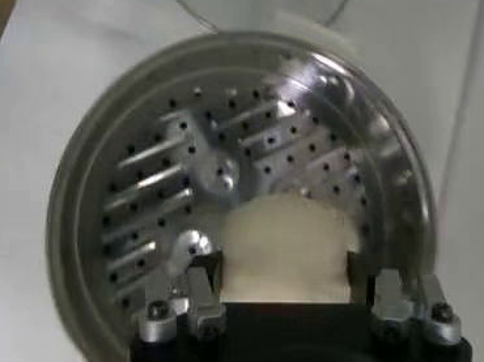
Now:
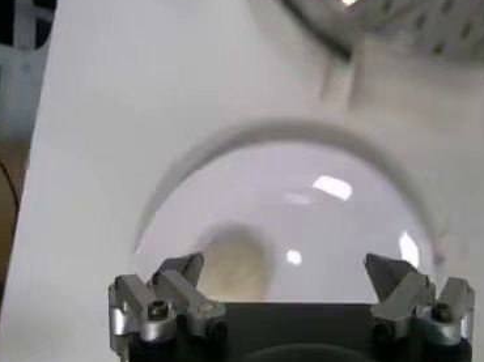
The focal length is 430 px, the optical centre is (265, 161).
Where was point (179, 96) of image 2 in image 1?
[31, 322]
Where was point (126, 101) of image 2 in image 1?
out of view
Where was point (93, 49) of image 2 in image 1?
out of view
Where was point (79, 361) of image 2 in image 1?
out of view
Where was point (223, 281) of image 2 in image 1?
out of view
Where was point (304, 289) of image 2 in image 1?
out of view
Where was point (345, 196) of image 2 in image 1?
out of view
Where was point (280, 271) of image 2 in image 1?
out of view
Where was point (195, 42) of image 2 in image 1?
hidden
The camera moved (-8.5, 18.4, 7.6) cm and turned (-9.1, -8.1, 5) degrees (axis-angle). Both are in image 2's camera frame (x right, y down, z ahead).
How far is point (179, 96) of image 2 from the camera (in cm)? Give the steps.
Match in image 1: (31, 322)
Lens distortion: small
With the camera's turn undone = (31, 322) rotated by (9.1, 8.1, -5) degrees = (123, 256)
Parallax in y = 256 - 96 = 160 px
Pixels from centre = 256 - 161 = 95 px
Depth = (focal length * move down - pixels from centre * move ahead) / parallax = (430 * 18.4 - 95 * 7.6) / 160 = (7912 - 722) / 160 = 7190 / 160 = 44.9 cm
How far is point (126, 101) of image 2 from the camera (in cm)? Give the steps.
Match in image 1: out of view, so can't triangulate
Estimated depth ~ 43.8 cm
